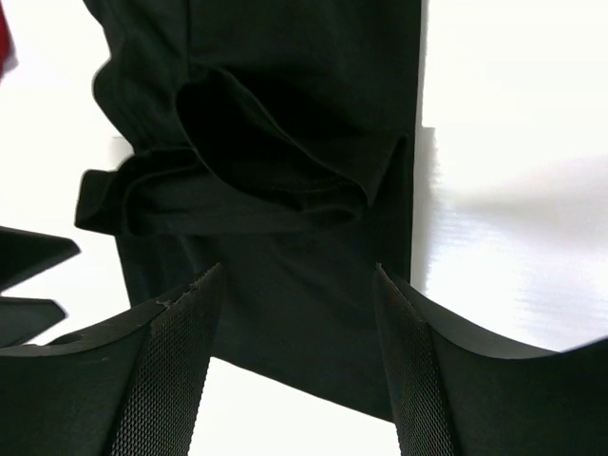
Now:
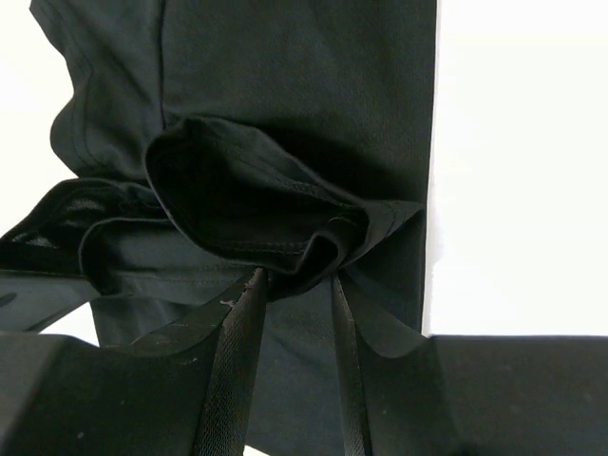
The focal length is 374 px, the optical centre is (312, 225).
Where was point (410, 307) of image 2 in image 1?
[403, 225]
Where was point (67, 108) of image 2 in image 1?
[107, 66]
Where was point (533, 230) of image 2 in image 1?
[507, 148]
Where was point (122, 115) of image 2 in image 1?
[153, 70]
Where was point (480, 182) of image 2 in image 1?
[461, 109]
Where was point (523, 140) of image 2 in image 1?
[497, 67]
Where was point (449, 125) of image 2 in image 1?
[435, 60]
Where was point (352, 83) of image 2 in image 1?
[352, 27]
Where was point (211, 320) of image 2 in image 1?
on the gripper
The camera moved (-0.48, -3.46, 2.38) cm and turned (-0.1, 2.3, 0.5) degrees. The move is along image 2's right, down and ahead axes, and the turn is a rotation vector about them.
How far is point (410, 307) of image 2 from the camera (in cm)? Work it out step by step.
Match in image 1: (403, 225)
Lens distortion: small
Without the rotation = (403, 225) rotated by (0.1, -2.3, -0.5) degrees = (387, 224)
Shift in y = 224 - 307 = -83 px
Pixels from centre = 224 - 225 = -1 px
Depth = (focal length * move down - pixels from centre * move ahead) / shift = (374 * (-3.46) - (-1) * 2.38) / (-83) = (-1294.04 - (-2.38)) / (-83) = -1291.66 / (-83) = 15.6 cm
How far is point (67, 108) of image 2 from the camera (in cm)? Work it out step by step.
Match in image 1: (107, 66)
Lens distortion: small
Without the rotation = (107, 66) rotated by (0.1, -2.3, -0.5) degrees = (85, 63)
Shift in y = 63 - 108 = -45 px
Pixels from centre = 63 - 225 = -162 px
Depth = (focal length * move down - pixels from centre * move ahead) / shift = (374 * (-3.46) - (-162) * 2.38) / (-45) = (-1294.04 - (-385.56)) / (-45) = -908.48 / (-45) = 20.2 cm
